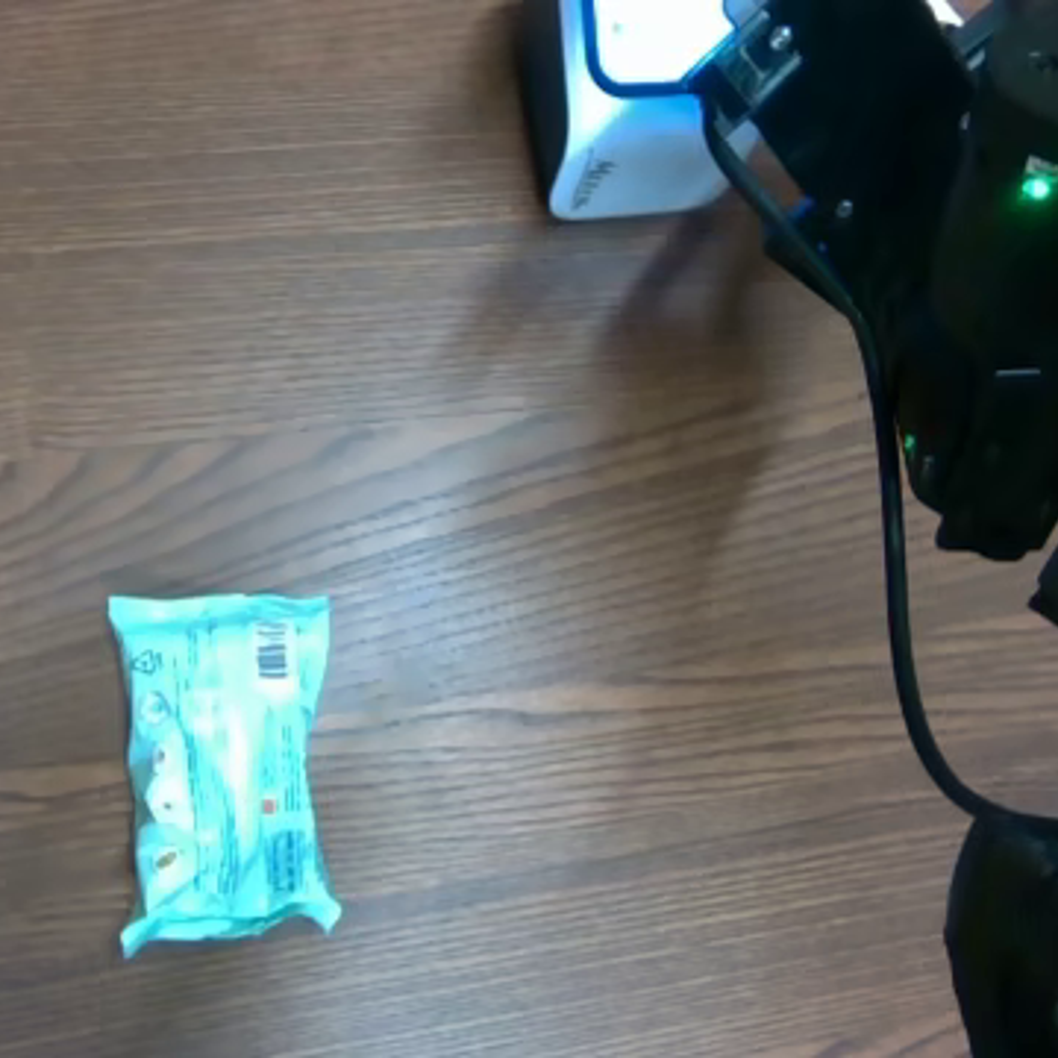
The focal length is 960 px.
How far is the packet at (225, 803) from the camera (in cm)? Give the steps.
Actual size ≈ 12.7 cm
Edge pixels: (218, 597), (231, 934)
Size in pixels = sqrt((231 - 218)^2 + (934 - 597)^2) = 337 px
Depth = focal length * actual size / size in pixels = 960 * 12.7 / 337 = 36.2 cm
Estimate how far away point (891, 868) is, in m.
0.418
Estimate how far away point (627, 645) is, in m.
0.416
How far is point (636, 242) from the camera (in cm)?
45.3
